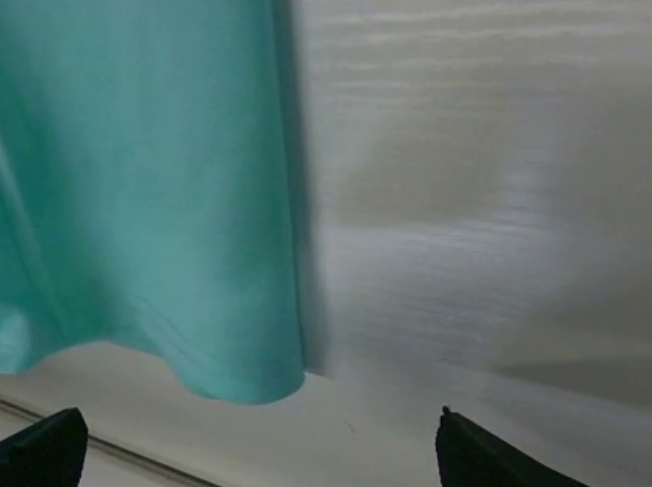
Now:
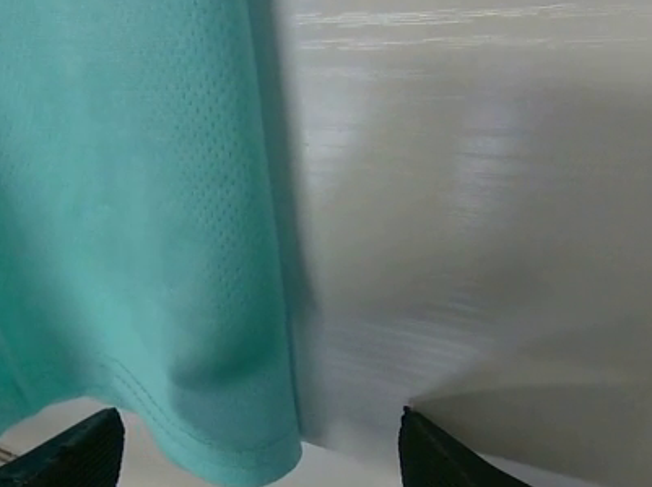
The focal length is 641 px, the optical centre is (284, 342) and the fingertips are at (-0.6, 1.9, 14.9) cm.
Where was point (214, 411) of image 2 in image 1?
[228, 331]
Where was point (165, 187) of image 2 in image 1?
[194, 118]
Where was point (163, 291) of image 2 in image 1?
[189, 218]
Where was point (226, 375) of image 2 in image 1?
[239, 295]
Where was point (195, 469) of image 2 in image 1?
[210, 388]
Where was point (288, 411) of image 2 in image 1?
[293, 339]
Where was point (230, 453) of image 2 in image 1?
[240, 368]
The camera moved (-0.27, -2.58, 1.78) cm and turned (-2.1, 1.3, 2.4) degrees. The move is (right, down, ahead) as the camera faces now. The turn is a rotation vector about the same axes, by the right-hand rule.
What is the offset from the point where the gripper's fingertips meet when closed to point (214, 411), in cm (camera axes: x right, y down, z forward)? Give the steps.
Same point in image 1: (228, 331)
Lens distortion: small
Corrected for the turn = (228, 331) rotated by (2.1, -1.3, -2.4) degrees = (212, 310)
Shift in y = 310 - 411 = -101 px
Pixels from centre = 310 - 342 = -32 px
Depth = (focal length * move down - pixels from centre * move ahead) / shift = (641 * (-2.58) - (-32) * 1.78) / (-101) = (-1653.78 - (-56.96)) / (-101) = -1596.82 / (-101) = 15.8 cm
Right of the camera = (x - centre x) * depth / focal length = (214 - 284) * 15.8 / 641 = -1.7 cm
Down from the camera = (y - centre y) * depth / focal length = (411 - 342) * 15.8 / 641 = 1.7 cm
From the fingertips = (right, down, depth) - fingertips = (-1.7, 1.7, 15.8) - (-0.6, 1.9, 14.9) = (-1.1, -0.2, 0.9) cm
Between the fingers? maybe
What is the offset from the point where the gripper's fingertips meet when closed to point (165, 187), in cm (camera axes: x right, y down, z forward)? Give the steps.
Same point in image 1: (194, 118)
Lens distortion: small
Corrected for the turn = (194, 118) rotated by (2.1, -1.3, -2.4) degrees = (168, 95)
Shift in y = 95 - 187 = -92 px
Pixels from centre = 95 - 342 = -247 px
Depth = (focal length * move down - pixels from centre * move ahead) / shift = (641 * (-2.58) - (-247) * 1.78) / (-92) = (-1653.78 - (-439.66)) / (-92) = -1214.12 / (-92) = 13.2 cm
Right of the camera = (x - centre x) * depth / focal length = (165 - 284) * 13.2 / 641 = -2.5 cm
Down from the camera = (y - centre y) * depth / focal length = (187 - 342) * 13.2 / 641 = -3.2 cm
From the fingertips = (right, down, depth) - fingertips = (-2.5, -3.2, 13.2) - (-0.6, 1.9, 14.9) = (-1.9, -5.1, -1.7) cm
Between the fingers? no
